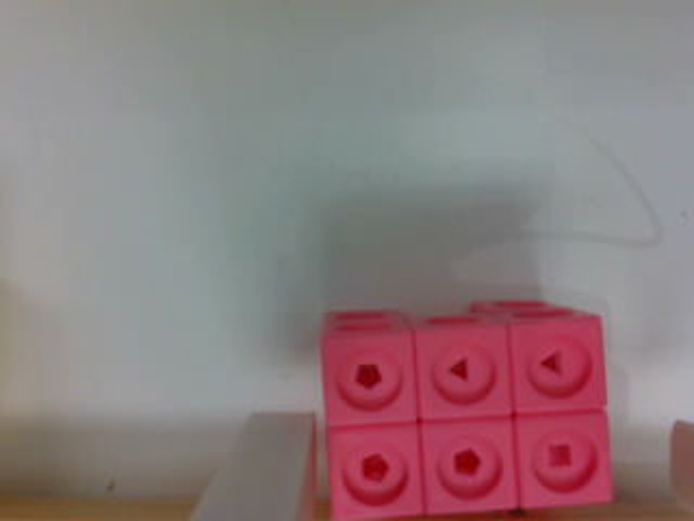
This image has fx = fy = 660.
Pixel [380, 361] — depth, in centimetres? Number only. 14
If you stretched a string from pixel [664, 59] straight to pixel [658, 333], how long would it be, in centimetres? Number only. 7
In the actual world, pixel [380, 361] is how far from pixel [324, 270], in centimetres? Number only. 4
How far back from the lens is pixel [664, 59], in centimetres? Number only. 17
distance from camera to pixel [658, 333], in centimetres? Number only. 18
